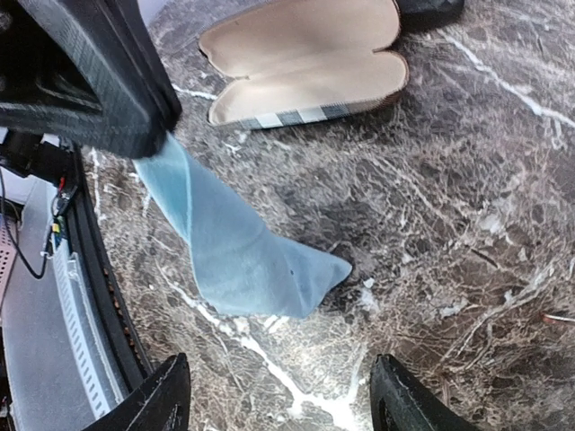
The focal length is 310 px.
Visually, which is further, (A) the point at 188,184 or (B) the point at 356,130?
(B) the point at 356,130

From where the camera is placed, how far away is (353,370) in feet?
0.496

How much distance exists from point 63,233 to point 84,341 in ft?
0.640

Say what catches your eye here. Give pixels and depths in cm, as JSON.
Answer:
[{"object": "open brown striped case", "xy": [306, 54], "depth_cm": 21.2}]

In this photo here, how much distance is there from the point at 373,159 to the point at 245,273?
0.116 metres

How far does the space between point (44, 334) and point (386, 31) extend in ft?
1.795

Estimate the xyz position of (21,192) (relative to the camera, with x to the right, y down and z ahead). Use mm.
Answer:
(-639, -58, 577)

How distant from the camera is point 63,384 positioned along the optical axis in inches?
11.28

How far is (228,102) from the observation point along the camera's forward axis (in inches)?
9.94

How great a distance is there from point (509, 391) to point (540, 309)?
4.4 cm

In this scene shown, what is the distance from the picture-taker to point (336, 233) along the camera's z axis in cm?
18.2

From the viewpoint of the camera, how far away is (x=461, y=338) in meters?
0.129

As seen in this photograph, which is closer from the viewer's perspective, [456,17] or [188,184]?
[188,184]

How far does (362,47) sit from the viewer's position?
0.192m

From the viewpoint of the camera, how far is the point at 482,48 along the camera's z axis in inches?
6.45

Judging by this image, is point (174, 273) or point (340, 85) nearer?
point (340, 85)

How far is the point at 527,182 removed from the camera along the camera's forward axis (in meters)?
0.131

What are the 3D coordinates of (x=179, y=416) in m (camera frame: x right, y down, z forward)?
(-0.032, 0.064, 0.082)
